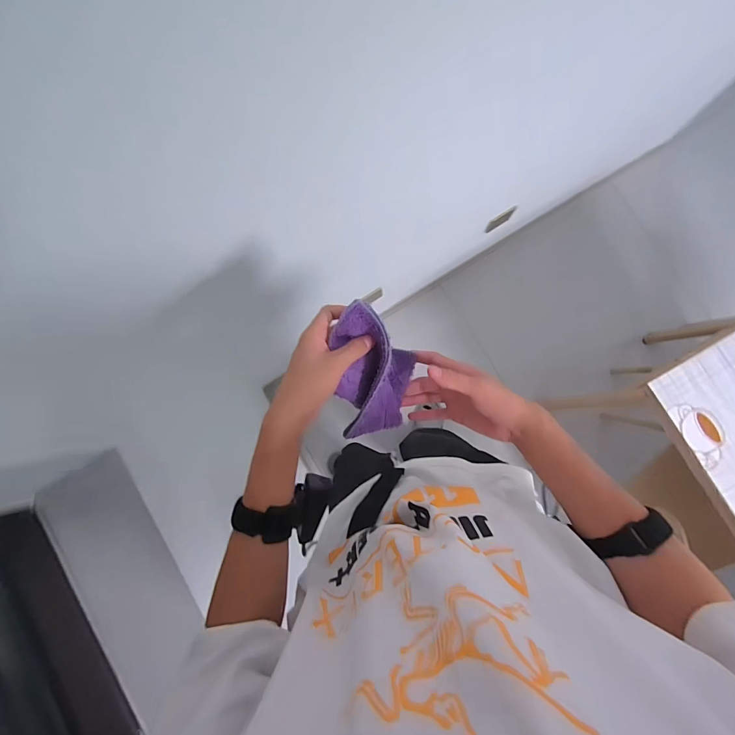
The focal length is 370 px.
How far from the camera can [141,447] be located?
28.83 inches

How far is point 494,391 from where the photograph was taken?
0.399 m

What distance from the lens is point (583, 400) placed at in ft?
4.490

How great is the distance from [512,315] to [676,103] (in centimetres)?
80.9

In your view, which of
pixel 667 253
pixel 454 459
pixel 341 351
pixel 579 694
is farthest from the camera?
pixel 667 253

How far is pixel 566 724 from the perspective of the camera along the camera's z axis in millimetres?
154

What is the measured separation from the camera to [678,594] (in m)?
0.316

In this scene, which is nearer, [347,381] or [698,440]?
[347,381]

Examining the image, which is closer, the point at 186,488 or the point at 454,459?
the point at 454,459

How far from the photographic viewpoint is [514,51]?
1.036 m

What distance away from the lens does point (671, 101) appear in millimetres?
1170

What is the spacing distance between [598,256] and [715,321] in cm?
42.0

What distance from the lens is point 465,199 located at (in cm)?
117.8

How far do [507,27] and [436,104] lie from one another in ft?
0.929

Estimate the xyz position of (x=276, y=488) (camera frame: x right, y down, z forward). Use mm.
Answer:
(-87, 116, 353)

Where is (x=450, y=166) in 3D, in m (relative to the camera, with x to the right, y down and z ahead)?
(0.250, -0.604, 1.106)

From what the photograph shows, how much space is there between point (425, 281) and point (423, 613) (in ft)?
3.594

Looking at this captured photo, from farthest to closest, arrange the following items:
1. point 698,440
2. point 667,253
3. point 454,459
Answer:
point 667,253, point 698,440, point 454,459

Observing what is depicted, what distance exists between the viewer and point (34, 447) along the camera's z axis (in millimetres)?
544

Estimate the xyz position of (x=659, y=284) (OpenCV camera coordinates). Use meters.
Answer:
(1.085, -0.308, 1.364)

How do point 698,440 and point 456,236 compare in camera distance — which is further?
point 456,236

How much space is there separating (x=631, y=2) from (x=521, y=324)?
3.092 feet

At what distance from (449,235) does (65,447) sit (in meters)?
1.117
